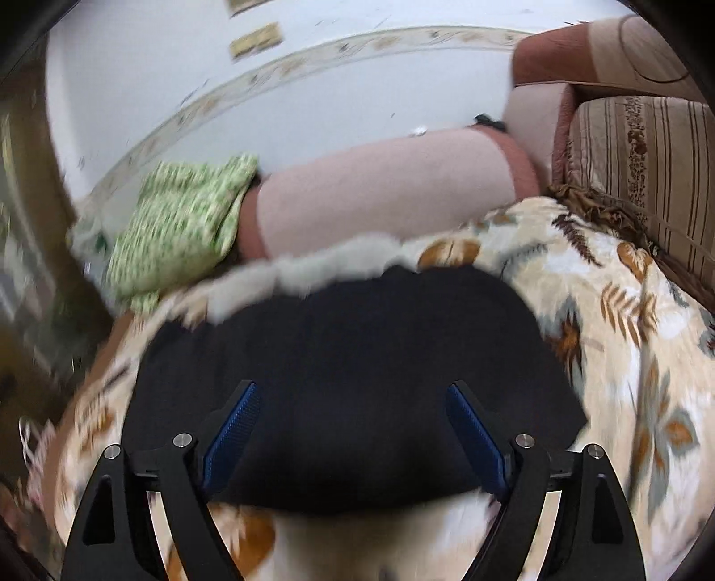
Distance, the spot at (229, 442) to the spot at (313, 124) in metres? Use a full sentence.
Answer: The direct distance between the spot at (229, 442) and the spot at (313, 124) works out to 0.887 metres.
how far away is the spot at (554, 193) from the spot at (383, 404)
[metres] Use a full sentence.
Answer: The real-world distance between the spot at (383, 404) and the spot at (554, 193) is approximately 0.699 metres.
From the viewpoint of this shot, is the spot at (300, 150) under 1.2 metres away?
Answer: yes
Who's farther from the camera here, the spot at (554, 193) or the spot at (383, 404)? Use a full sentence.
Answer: Between the spot at (554, 193) and the spot at (383, 404), the greater distance from the camera belongs to the spot at (554, 193).
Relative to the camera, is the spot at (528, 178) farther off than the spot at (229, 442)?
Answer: yes
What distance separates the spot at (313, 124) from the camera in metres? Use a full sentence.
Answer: The estimated depth of the spot at (313, 124) from the camera is 0.710 metres.
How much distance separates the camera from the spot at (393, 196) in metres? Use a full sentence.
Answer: Seen from the camera, the spot at (393, 196) lies at a depth of 0.573 metres.
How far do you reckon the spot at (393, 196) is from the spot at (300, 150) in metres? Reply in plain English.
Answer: Straight-line distance, the spot at (393, 196) to the spot at (300, 150): 0.402 metres.
